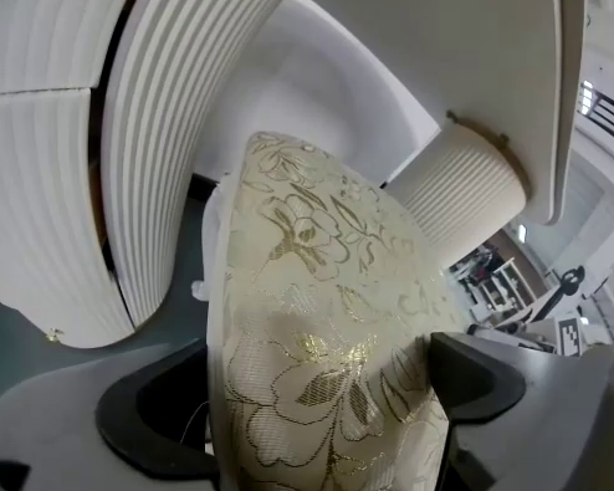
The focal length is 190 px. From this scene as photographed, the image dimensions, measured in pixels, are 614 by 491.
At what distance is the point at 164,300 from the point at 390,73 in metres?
0.825

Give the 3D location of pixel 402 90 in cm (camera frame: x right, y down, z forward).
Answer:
(25.5, -43.5, 39.1)

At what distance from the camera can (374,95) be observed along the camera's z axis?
0.422 m

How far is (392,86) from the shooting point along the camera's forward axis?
1.289ft

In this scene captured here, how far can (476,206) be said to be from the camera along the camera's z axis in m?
0.277

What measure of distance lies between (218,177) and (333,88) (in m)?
0.451

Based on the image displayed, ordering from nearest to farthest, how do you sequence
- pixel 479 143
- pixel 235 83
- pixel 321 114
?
pixel 479 143 → pixel 235 83 → pixel 321 114

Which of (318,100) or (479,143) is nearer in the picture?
(479,143)

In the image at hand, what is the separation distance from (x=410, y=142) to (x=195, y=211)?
74.9 cm

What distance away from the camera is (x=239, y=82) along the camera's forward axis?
386mm

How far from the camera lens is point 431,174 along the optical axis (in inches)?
12.79

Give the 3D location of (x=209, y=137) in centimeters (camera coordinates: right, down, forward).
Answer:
(-29.1, -31.5, 47.9)

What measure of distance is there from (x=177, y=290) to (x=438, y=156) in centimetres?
68.5

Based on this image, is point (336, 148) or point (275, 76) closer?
point (275, 76)

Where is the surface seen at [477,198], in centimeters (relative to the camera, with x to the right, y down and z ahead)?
(32.3, -9.1, 27.0)

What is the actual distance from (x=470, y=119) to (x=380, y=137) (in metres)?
0.263

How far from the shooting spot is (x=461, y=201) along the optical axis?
290 millimetres

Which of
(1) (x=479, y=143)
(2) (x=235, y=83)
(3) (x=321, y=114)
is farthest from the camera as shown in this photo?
(3) (x=321, y=114)

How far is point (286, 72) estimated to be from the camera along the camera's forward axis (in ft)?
1.262

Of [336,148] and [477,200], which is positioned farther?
[336,148]

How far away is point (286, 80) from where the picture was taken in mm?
401

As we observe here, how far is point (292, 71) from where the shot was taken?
384 mm

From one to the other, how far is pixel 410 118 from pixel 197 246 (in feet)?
2.452
